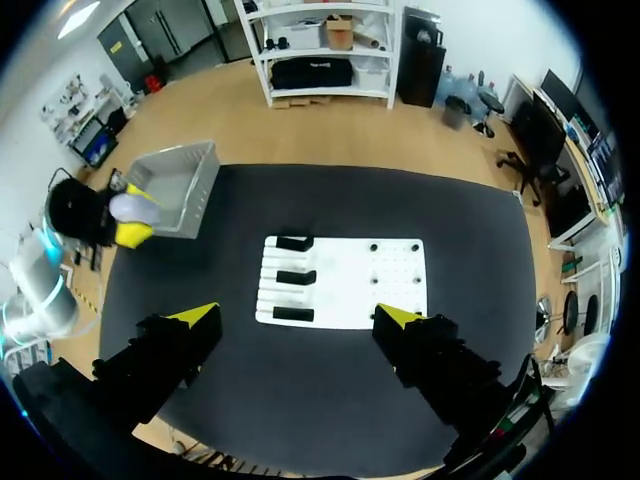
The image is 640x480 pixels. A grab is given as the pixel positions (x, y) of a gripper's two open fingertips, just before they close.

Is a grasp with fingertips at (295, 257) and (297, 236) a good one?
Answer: Yes

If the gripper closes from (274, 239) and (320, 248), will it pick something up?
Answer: Yes

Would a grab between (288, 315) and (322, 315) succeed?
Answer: No

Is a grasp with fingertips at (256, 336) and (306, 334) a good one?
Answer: No

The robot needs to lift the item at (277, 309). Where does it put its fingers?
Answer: [[294, 326], [296, 302]]

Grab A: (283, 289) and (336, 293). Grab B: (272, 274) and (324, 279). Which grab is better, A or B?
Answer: B

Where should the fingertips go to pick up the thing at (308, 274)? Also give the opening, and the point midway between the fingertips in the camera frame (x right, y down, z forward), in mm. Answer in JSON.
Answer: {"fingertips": [[296, 291], [298, 267]], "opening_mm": 41, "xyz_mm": [-14, 78, 353]}

